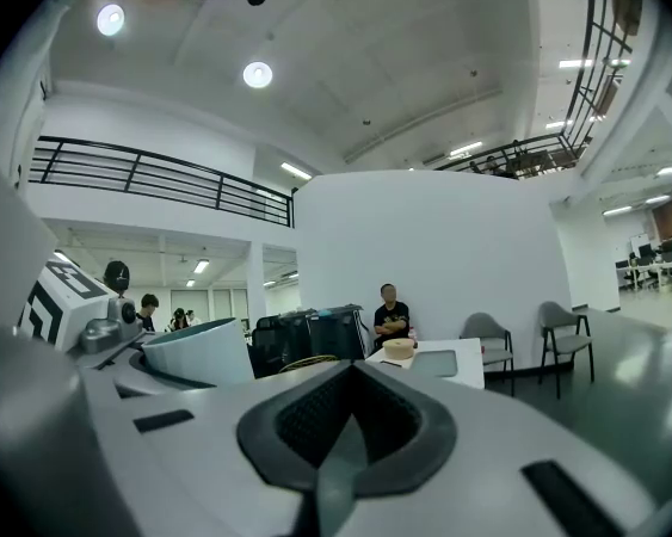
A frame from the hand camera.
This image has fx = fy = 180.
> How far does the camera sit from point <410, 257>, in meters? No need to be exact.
Point <410, 257> sits about 2.12 m away.
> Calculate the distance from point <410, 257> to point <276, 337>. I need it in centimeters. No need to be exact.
Best guess: 190 cm.
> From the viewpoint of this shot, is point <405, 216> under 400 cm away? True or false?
True.
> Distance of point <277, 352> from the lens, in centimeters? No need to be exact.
That's 194 cm.
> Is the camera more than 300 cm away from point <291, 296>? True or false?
True.
